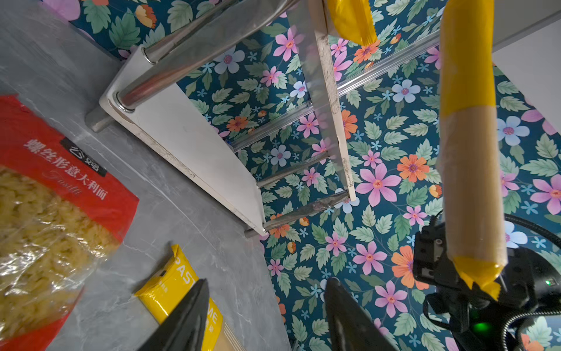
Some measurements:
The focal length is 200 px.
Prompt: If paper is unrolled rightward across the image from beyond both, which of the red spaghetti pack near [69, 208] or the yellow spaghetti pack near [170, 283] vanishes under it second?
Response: the yellow spaghetti pack

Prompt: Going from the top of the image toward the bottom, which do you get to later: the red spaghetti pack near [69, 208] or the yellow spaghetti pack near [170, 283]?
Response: the yellow spaghetti pack

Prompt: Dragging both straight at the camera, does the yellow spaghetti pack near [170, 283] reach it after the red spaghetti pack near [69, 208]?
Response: yes

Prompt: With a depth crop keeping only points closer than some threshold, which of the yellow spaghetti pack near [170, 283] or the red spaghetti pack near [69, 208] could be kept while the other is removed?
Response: the red spaghetti pack

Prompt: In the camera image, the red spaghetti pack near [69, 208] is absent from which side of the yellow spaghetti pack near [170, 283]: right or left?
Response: right

